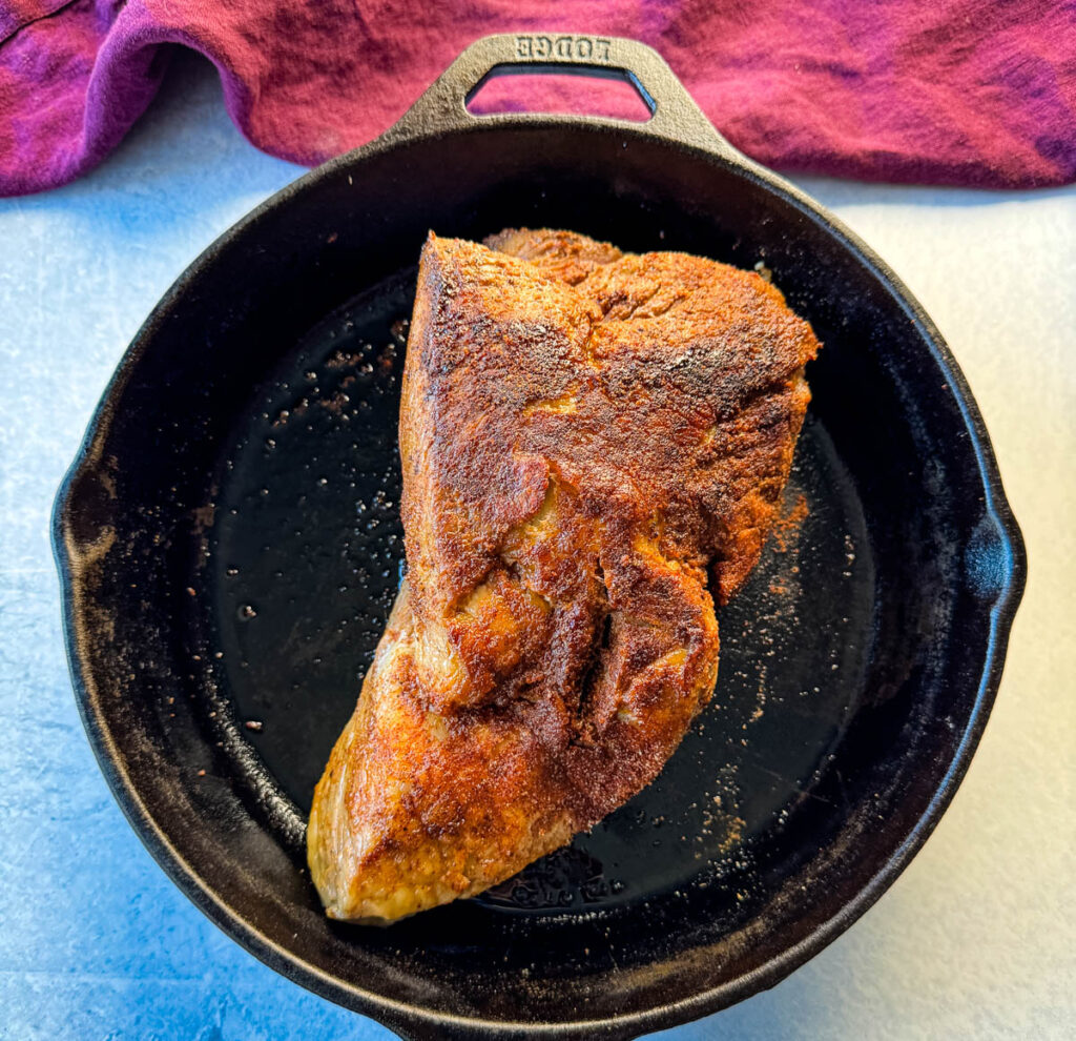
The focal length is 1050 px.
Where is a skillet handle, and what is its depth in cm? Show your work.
Location: (572, 61)
Opposite edges: (436, 81), (690, 97)
Size in the image = √((690 − 436)² + (97 − 81)²) = 255 px
Real size ≈ 8.1 cm
Distance = focal length × real size ÷ size in the image = 1050 × 8.1 ÷ 255 = 33.4 cm
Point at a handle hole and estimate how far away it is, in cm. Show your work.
Location: (561, 93)
Opposite edges: (473, 88), (648, 95)
Size in the image = √((648 − 473)² + (95 − 88)²) = 175 px
Real size ≈ 6.4 cm
Distance = focal length × real size ÷ size in the image = 1050 × 6.4 ÷ 175 = 38.4 cm
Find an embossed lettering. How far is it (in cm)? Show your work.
Location: (563, 47)
Opposite edges: (516, 47), (608, 48)
Size in the image = √((608 − 516)² + (48 − 47)²) = 92 px
Real size ≈ 2.9 cm
Distance = focal length × real size ÷ size in the image = 1050 × 2.9 ÷ 92 = 33.1 cm
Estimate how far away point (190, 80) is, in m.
0.380
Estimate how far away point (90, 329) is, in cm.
37.4
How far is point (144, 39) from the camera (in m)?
0.351
